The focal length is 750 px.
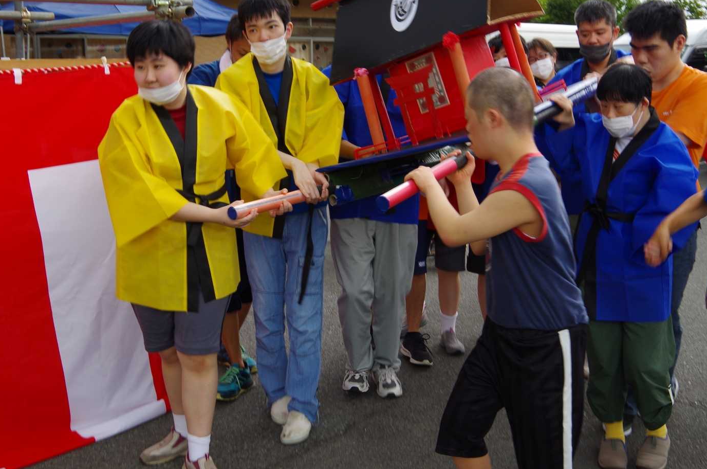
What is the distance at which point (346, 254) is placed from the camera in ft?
12.3

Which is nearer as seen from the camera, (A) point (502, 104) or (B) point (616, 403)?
(A) point (502, 104)

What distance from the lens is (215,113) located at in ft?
9.83

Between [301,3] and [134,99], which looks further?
[301,3]

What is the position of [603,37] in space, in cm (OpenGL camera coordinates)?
(128, 101, -379)

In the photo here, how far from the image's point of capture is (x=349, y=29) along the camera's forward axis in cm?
334

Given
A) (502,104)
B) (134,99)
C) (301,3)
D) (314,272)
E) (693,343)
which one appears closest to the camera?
(502,104)

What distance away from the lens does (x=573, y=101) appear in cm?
311

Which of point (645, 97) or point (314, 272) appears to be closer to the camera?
point (645, 97)

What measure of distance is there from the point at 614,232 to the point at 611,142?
369 millimetres

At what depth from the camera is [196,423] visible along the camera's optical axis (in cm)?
308

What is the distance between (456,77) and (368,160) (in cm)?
47

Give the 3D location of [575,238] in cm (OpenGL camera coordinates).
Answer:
(99, -2, -334)

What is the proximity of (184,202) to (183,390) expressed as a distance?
2.64 feet

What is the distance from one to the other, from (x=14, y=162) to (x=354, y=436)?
1942 millimetres

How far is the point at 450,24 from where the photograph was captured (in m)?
2.81

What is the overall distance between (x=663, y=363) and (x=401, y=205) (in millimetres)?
1403

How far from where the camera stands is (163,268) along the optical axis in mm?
2956

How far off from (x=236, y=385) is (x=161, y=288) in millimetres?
1130

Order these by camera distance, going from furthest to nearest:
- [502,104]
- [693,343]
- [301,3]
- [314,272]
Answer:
1. [301,3]
2. [693,343]
3. [314,272]
4. [502,104]

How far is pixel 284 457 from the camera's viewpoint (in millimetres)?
3362

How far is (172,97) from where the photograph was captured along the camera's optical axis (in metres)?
2.87

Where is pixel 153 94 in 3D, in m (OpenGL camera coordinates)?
(-0.76, 0.53, -2.85)
